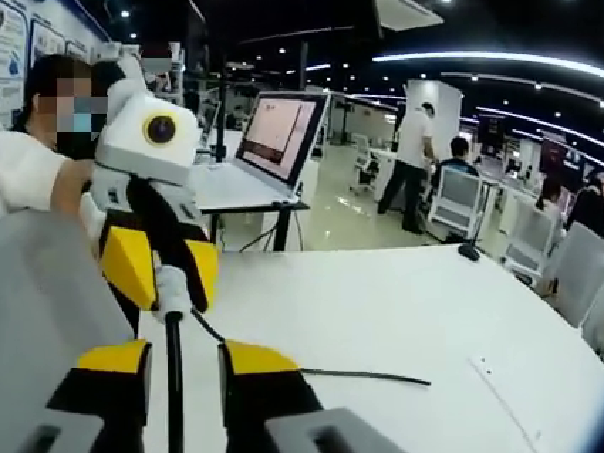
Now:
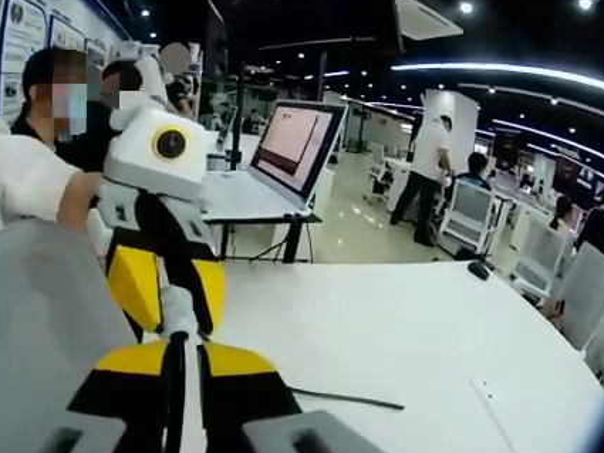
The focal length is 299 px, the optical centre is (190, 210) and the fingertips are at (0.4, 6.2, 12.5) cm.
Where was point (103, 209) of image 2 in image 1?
[95, 193]
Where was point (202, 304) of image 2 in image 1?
[196, 282]
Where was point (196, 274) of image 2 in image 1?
[189, 253]
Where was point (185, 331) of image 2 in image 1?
[179, 311]
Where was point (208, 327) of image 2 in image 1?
[202, 305]
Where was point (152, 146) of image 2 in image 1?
[143, 132]
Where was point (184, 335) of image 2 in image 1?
[178, 316]
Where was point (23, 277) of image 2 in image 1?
[20, 265]
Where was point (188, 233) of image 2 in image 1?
[179, 216]
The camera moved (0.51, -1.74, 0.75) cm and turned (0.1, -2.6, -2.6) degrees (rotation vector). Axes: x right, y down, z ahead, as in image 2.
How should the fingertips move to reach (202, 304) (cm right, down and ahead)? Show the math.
Same point in image 1: (196, 282)
Lens distortion: too large to triangulate
Depth: about 16.3 cm
Right of the camera: about 0.7 cm
Down from the camera: about 5.3 cm
From the fingertips = (right, down, depth) - fingertips = (0.7, 5.3, 16.3) - (0.4, 6.2, 12.5) = (0.3, -0.9, 3.8) cm
Between the fingers? no
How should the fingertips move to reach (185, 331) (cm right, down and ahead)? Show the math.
Same point in image 1: (179, 311)
Lens distortion: too large to triangulate
Depth: about 13.9 cm
Right of the camera: about -0.2 cm
Down from the camera: about 6.0 cm
From the fingertips = (right, down, depth) - fingertips = (-0.2, 6.0, 13.9) - (0.4, 6.2, 12.5) = (-0.6, -0.2, 1.4) cm
Between the fingers? maybe
